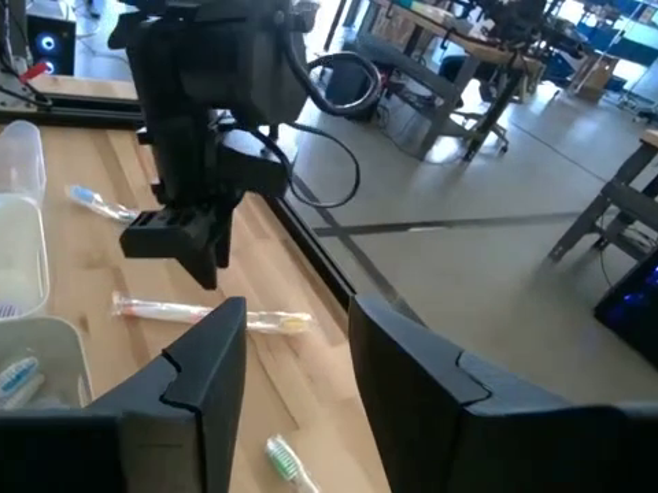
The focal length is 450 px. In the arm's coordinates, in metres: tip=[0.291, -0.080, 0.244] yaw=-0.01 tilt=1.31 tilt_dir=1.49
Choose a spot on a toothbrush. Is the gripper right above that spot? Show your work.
Toothbrush: pixel (172, 311)
Going straight down, the gripper lands: below the picture
Error right in the picture ≈ -0.042 m
Error up in the picture ≈ 0.236 m
Picture right, in the arm's axes = (cos(yaw), sin(yaw)) = (cos(-0.01), sin(-0.01)) = (1.000, -0.010)
Picture up, in the arm's axes = (-sin(yaw), cos(yaw)) = (0.010, 1.000)
Move = error right · picture right + error up · picture up = -0.042 · (1.000, -0.010) + 0.236 · (0.010, 1.000) = (-0.040, 0.236) m
New position = tip + move = (0.291, -0.080) + (-0.040, 0.236) = (0.251, 0.156) m
Distance to move = √((-0.040)² + 0.236²) = 0.239 m
Lined up (within 0.02 m)? 0.239 ≥ 0.02, so no
